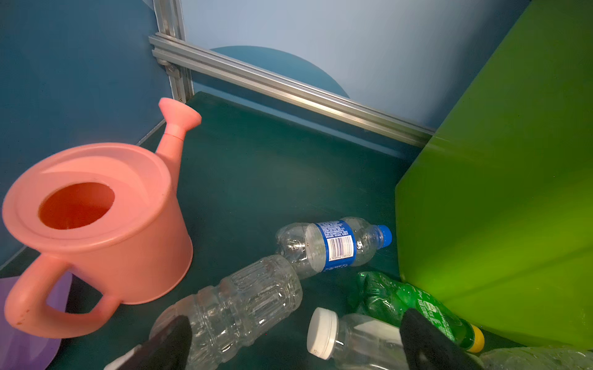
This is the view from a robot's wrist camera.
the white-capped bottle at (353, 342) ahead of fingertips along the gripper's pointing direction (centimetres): 5.3
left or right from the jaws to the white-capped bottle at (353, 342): right
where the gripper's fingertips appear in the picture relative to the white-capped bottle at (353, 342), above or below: above
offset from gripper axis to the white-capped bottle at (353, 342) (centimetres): 5.7 to the right; 10.4 down
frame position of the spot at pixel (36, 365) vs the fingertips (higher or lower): lower
